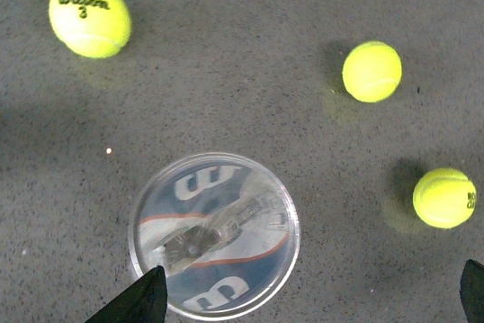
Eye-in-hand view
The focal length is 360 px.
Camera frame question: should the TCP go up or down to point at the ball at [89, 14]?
Up.
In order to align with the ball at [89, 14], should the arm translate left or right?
Left.
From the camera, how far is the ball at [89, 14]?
319 millimeters.
